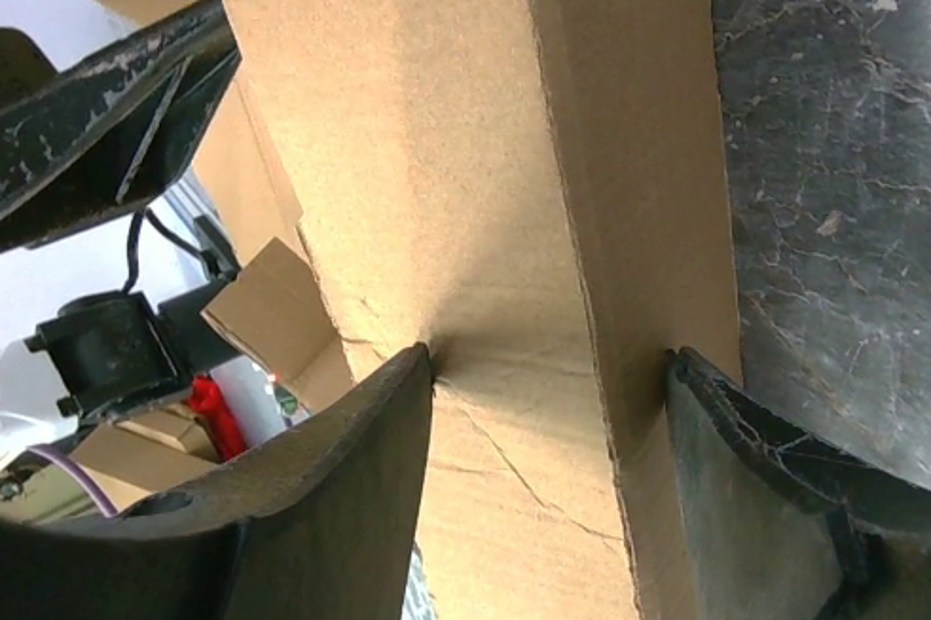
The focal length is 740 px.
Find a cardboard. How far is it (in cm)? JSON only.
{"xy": [469, 14], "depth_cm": 10.4}
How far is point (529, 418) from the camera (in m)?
0.138
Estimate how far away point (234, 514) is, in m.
0.070
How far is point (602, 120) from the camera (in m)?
0.116
